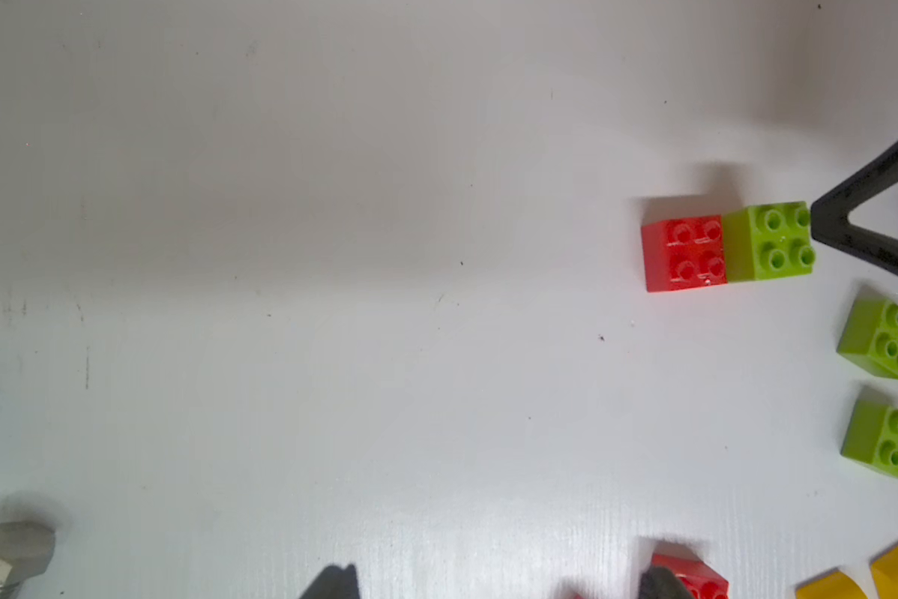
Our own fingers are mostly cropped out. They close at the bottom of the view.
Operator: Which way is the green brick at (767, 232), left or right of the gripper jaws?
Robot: Right.
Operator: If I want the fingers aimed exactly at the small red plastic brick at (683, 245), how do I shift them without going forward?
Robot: 0.09 m right; 0.00 m up.
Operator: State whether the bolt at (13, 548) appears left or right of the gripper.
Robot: Left.
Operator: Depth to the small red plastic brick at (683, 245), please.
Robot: 0.24 m.
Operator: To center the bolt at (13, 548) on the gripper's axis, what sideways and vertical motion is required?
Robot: 0.17 m left; 0.06 m down.
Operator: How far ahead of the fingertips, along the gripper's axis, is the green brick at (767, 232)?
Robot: 0.16 m.
